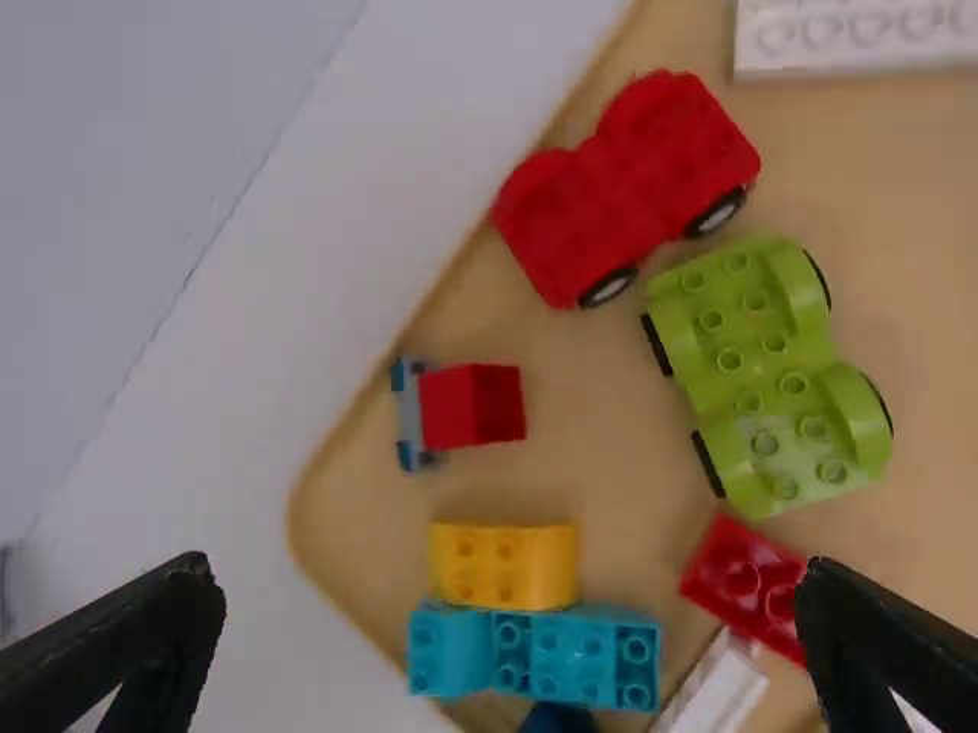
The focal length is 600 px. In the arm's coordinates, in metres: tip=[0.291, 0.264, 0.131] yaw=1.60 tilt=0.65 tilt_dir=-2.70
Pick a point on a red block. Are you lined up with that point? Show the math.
Red block: pixel (744, 587)
Going straight down, the gripper lands at: (619, 501)
Error right in the image ≈ 0.046 m
Error up in the image ≈ -0.027 m
Image right, in the arm's axes = (cos(yaw), sin(yaw)) = (cos(1.60), sin(1.60)) = (-0.029, 1.000)
Image up, in the arm's axes = (-sin(yaw), cos(yaw)) = (-1.000, -0.029)
Move = error right × image right + error up × image up = 0.046 × (-0.029, 1.000) + (-0.027) × (-1.000, -0.029) = (0.026, 0.047) m
Target = tip + move = (0.291, 0.264) + (0.026, 0.047) = (0.317, 0.311) m
Length of the move = √(0.026² + 0.047²) = 0.054 m
Lined up (within 0.02 m)? 0.054 ≥ 0.02, so no
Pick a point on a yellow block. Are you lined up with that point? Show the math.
Yellow block: pixel (505, 567)
Going straight down, the gripper lands at: (619, 501)
Error right in the image ≈ -0.044 m
Error up in the image ≈ -0.025 m
Image right, in the arm's axes = (cos(yaw), sin(yaw)) = (cos(1.60), sin(1.60)) = (-0.029, 1.000)
Image up, in the arm's axes = (-sin(yaw), cos(yaw)) = (-1.000, -0.029)
Move = error right × image right + error up × image up = -0.044 × (-0.029, 1.000) + (-0.025) × (-1.000, -0.029) = (0.026, -0.043) m
Target = tip + move = (0.291, 0.264) + (0.026, -0.043) = (0.317, 0.221) m
Length of the move = √(0.026² + (-0.043)²) = 0.050 m
Lined up (within 0.02 m)? 0.050 ≥ 0.02, so no
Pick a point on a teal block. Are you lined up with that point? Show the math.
Teal block: pixel (535, 658)
Going straight down, the gripper lands at: (619, 501)
Error right in the image ≈ -0.032 m
Error up in the image ≈ -0.060 m
Image right, in the arm's axes = (cos(yaw), sin(yaw)) = (cos(1.60), sin(1.60)) = (-0.029, 1.000)
Image up, in the arm's axes = (-sin(yaw), cos(yaw)) = (-1.000, -0.029)
Move = error right × image right + error up × image up = -0.032 × (-0.029, 1.000) + (-0.060) × (-1.000, -0.029) = (0.061, -0.030) m
Target = tip + move = (0.291, 0.264) + (0.061, -0.030) = (0.352, 0.234) m
Length of the move = √(0.061² + (-0.030)²) = 0.068 m
Lined up (within 0.02 m)? 0.068 ≥ 0.02, so no
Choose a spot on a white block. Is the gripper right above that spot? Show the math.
White block: pixel (856, 34)
Going straight down, the gripper lands at: (619, 501)
Error right in the image ≈ 0.095 m
Error up in the image ≈ 0.173 m
Image right, in the arm's axes = (cos(yaw), sin(yaw)) = (cos(1.60), sin(1.60)) = (-0.029, 1.000)
Image up, in the arm's axes = (-sin(yaw), cos(yaw)) = (-1.000, -0.029)
Move = error right × image right + error up × image up = 0.095 × (-0.029, 1.000) + 0.173 × (-1.000, -0.029) = (-0.176, 0.090) m
Target = tip + move = (0.291, 0.264) + (-0.176, 0.090) = (0.115, 0.354) m
Length of the move = √((-0.176)² + 0.090²) = 0.198 m
Lined up (within 0.02 m)? 0.198 ≥ 0.02, so no
